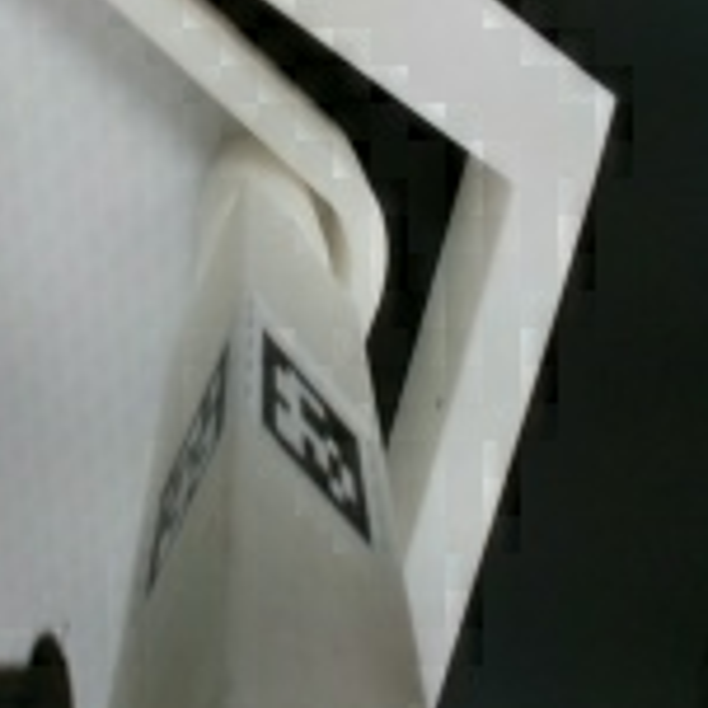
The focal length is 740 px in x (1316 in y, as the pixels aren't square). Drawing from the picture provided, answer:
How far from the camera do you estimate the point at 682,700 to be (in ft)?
0.887

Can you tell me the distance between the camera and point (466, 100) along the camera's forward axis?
0.176m

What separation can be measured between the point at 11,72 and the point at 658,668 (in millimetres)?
232

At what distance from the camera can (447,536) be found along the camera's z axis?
0.201m

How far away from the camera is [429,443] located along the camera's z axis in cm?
20.2

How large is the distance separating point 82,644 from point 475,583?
12.2 cm

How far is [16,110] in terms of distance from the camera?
0.598ft

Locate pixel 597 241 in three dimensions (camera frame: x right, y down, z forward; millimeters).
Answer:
(73, -19, 224)

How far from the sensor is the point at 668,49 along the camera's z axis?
21.5 cm

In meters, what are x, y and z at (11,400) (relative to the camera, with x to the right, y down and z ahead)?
(-0.092, 0.007, 0.198)

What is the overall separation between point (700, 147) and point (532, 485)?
76mm

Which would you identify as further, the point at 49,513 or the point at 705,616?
the point at 705,616

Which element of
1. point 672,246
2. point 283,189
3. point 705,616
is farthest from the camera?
point 705,616

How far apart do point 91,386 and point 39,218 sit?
2.9cm

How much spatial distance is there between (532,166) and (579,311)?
5.4cm

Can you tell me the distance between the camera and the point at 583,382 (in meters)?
0.234

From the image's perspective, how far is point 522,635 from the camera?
25.0cm

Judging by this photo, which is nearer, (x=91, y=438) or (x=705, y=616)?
(x=91, y=438)

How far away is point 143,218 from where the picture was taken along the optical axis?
194 millimetres

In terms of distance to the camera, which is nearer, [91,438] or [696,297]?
[91,438]

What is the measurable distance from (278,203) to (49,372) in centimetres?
7.6

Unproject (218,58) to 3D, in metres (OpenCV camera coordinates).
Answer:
(-0.030, -0.037, 0.164)

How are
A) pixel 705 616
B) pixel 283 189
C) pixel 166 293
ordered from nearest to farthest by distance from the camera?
1. pixel 283 189
2. pixel 166 293
3. pixel 705 616
